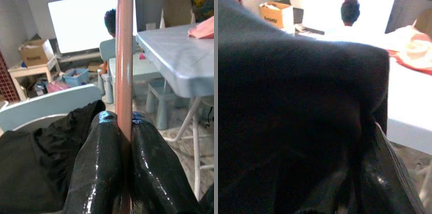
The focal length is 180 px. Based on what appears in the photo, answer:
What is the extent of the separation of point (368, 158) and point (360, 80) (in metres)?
0.027

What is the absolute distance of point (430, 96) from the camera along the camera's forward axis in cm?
32.4

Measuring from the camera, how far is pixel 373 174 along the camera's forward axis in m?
0.057

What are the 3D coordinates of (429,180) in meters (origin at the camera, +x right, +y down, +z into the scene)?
(0.457, 0.323, 0.766)

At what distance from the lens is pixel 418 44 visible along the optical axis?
1.571ft

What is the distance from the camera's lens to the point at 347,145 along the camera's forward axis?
2.61 inches

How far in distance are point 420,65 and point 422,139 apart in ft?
0.866

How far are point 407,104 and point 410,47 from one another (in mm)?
280

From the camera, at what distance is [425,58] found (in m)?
0.448

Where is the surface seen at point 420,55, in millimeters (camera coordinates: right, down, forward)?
(248, -132, 452)

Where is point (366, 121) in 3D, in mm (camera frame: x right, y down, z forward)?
(17, 6, 72)

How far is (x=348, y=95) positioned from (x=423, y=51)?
48.4 cm

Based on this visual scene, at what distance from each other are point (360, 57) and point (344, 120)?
0.075 ft

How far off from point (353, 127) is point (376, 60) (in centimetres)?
2.6

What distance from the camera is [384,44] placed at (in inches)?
22.61

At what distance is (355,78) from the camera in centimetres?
6.2

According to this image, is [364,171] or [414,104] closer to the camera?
[364,171]

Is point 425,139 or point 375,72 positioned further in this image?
point 425,139

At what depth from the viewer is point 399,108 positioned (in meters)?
0.272

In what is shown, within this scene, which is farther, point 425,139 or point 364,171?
point 425,139

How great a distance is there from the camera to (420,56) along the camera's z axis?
45.2 cm
